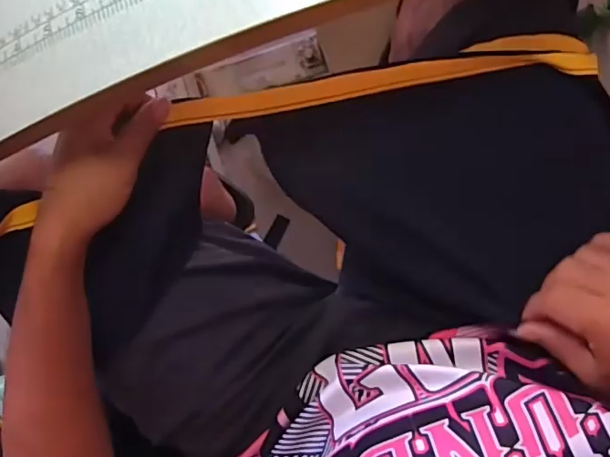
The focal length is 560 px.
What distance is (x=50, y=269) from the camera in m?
0.354

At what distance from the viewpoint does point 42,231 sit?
14.04 inches

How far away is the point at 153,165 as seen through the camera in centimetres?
41.1

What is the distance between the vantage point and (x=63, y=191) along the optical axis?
357 millimetres

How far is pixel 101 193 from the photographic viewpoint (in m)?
0.372

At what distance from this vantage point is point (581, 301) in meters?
0.302

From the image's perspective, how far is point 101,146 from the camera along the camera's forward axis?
14.40 inches
